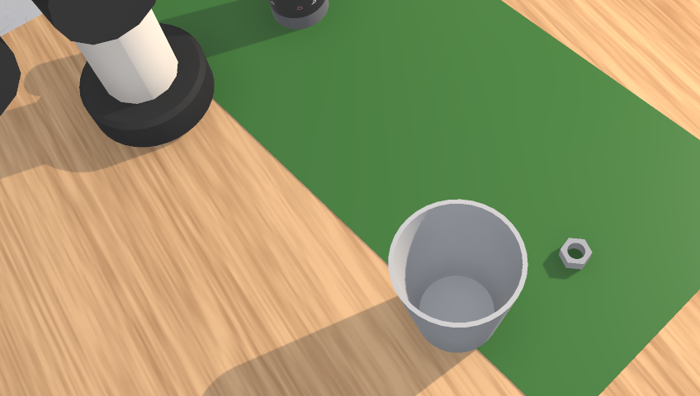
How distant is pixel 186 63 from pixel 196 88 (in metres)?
0.03

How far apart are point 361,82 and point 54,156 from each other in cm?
26.4

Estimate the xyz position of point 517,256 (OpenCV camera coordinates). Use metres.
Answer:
(0.103, 0.036, 0.502)

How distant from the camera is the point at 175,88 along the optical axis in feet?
2.14

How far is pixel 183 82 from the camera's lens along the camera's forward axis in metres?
0.66

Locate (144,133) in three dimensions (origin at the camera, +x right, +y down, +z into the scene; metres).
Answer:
(-0.164, -0.052, 0.650)

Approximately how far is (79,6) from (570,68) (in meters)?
0.38

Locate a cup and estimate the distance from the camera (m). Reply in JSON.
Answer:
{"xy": [457, 271], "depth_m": 0.584}

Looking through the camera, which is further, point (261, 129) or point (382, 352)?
point (261, 129)

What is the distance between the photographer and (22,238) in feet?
2.13

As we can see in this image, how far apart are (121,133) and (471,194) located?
0.924ft

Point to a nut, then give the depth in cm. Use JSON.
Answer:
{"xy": [579, 246], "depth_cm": 58.6}

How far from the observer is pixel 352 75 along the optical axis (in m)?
0.68

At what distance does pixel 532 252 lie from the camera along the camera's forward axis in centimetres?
59.4

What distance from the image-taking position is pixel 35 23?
0.75 meters

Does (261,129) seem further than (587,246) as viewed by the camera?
Yes

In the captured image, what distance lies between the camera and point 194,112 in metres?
0.66

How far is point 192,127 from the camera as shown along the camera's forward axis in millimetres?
672

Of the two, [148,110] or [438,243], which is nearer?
[438,243]
